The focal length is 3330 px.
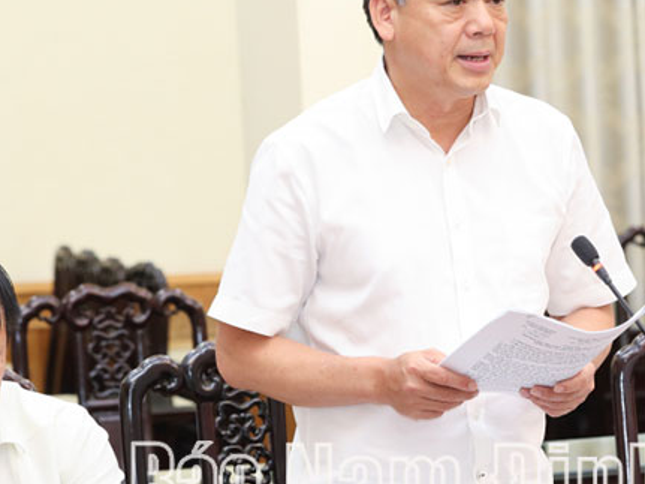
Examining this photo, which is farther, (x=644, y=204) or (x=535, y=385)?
(x=644, y=204)

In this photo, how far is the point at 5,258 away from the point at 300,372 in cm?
765

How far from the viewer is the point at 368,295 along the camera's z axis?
3.90 m

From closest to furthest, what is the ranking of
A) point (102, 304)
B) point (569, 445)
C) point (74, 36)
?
point (569, 445) < point (102, 304) < point (74, 36)

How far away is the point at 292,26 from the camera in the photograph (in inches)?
374

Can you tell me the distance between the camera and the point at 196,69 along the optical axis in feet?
39.1

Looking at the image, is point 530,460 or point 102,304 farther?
point 102,304

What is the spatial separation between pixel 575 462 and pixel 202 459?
83 cm

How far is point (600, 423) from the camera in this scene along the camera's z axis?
8.45 meters

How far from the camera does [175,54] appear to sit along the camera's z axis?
38.9ft

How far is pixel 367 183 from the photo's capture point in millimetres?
3955

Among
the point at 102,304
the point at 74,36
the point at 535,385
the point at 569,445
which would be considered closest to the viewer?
the point at 535,385

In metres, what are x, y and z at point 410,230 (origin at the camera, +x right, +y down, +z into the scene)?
(0.10, -0.01, 3.92)

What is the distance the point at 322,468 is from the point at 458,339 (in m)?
0.22

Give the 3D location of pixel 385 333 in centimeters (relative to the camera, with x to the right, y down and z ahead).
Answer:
(7, 11, 390)

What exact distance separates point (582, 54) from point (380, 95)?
26.1ft

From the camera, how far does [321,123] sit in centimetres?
401

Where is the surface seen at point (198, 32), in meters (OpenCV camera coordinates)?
(-0.44, -0.75, 11.91)

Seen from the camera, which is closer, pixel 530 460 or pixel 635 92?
pixel 530 460

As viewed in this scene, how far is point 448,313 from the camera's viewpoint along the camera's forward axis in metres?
3.91

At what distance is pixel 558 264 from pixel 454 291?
0.95ft

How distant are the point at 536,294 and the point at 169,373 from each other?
1.06 metres

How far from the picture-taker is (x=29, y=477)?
3.82 meters
